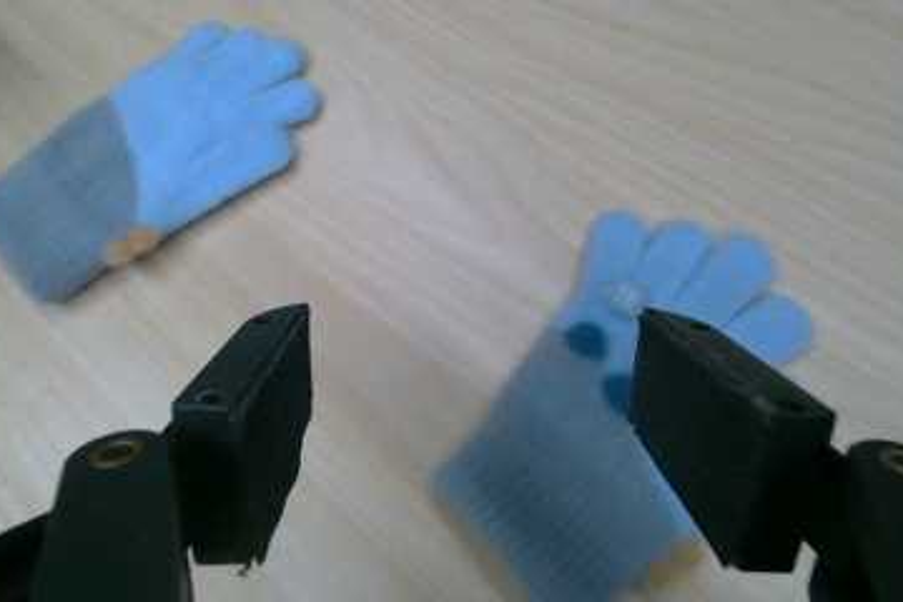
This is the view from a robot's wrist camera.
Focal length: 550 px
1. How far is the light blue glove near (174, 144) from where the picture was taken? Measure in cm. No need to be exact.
About 21cm.
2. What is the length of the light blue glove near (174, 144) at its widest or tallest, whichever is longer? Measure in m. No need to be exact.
About 0.14m.
